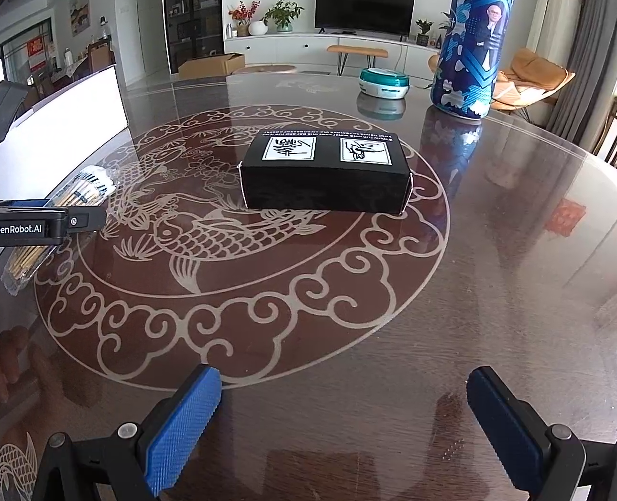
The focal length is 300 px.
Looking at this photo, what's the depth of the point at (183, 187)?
Around 21.8 centimetres.
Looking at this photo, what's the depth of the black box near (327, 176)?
Around 17.1 centimetres.
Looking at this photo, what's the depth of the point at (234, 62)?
Around 242.7 centimetres.
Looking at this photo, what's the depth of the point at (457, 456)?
Around 8.6 centimetres.
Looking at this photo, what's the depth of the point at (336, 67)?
Around 238.6 centimetres.
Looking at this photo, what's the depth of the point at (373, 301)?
Around 14.1 centimetres.
